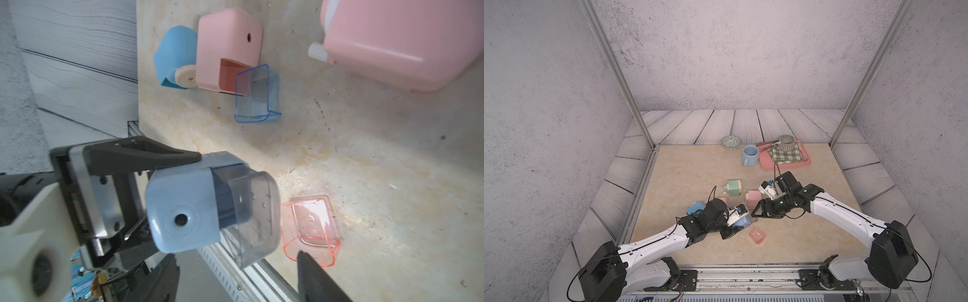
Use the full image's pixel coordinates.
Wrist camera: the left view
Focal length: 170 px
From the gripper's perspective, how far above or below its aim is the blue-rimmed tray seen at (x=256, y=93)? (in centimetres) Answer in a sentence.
Measured in the wrist cam image, the blue-rimmed tray seen at (x=256, y=93)'s vertical distance from the end effector's aim line is 6.1 cm up.

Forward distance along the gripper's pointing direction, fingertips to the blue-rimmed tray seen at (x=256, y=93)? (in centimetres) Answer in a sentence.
The blue-rimmed tray seen at (x=256, y=93) lies ahead of the gripper tips, along the gripper axis, by 17.3 cm.

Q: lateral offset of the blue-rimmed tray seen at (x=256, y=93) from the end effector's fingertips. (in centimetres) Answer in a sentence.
With respect to the gripper tips, the lateral displacement of the blue-rimmed tray seen at (x=256, y=93) is 2.2 cm right.

